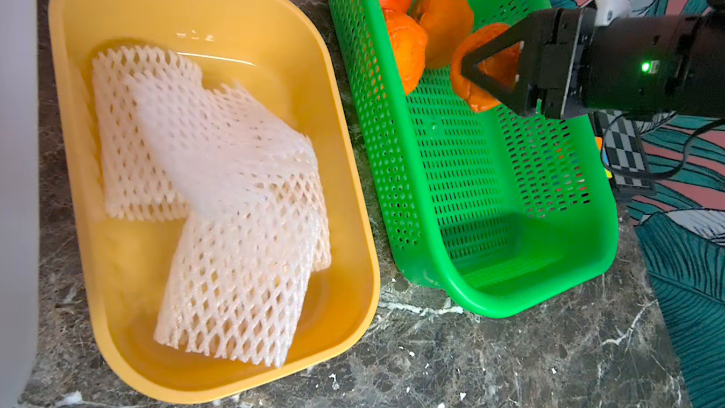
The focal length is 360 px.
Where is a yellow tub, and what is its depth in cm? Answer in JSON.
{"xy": [219, 2], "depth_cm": 25.3}
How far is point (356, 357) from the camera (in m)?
0.304
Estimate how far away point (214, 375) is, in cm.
19.8
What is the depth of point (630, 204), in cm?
67.8
